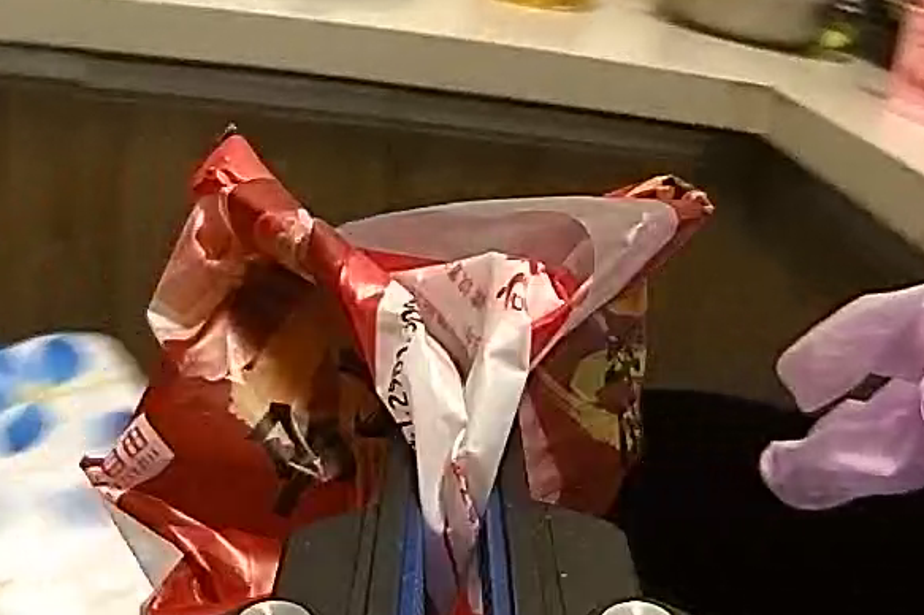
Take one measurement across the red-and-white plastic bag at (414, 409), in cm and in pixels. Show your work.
Real span: about 7.4 cm
Edges: (151, 383), (631, 432)
Span in pixels = sqrt((631 - 151)^2 + (432 - 383)^2) = 482 px
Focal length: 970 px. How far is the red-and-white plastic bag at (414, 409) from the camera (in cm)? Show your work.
Distance from the camera = focal length * real span / span in pixels = 970 * 7.4 / 482 = 14.9 cm
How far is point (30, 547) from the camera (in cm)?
37.5
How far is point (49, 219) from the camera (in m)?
0.854
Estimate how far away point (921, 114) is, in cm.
86.8
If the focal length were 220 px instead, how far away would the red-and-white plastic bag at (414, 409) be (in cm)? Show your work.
Distance from the camera = focal length * real span / span in pixels = 220 * 7.4 / 482 = 3.4 cm
